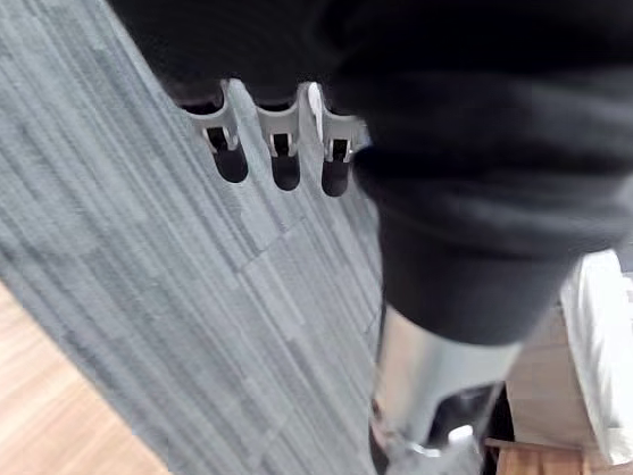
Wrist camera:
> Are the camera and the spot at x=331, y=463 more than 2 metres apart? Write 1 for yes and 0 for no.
0
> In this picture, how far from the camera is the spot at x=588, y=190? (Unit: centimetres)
It's about 4.8 centimetres away.
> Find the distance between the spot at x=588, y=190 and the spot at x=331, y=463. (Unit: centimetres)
Approximately 108.8 centimetres.
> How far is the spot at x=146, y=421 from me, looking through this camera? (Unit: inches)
Depth: 24.1 inches.
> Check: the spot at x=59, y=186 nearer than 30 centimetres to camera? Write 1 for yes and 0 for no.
0
